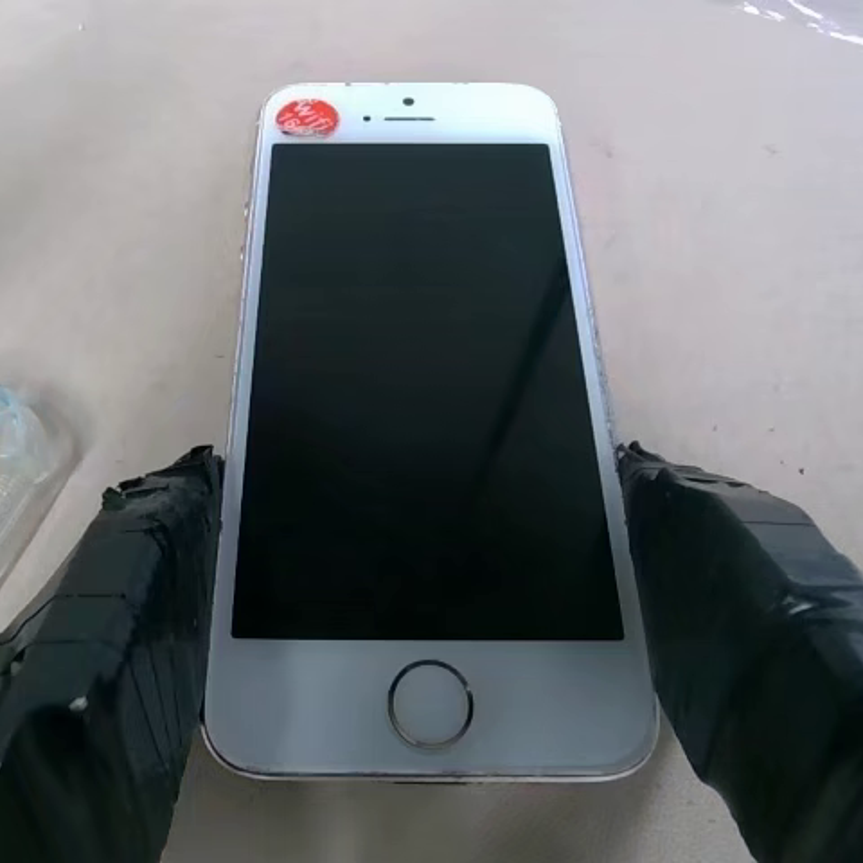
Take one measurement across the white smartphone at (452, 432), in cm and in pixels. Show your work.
Physical span ≈ 5.4 cm
Endpoints: (229, 432), (610, 432)
Span in the image = 610 - 229 = 381 px
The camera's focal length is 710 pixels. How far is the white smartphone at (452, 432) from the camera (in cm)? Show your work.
Depth = focal length * physical span / span in the image = 710 * 5.4 / 381 = 10.1 cm
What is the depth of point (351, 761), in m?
0.080
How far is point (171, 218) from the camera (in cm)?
12.2
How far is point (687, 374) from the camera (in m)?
0.110
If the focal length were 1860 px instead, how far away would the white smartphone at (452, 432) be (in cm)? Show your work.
Depth = focal length * physical span / span in the image = 1860 * 5.4 / 381 = 26.4 cm
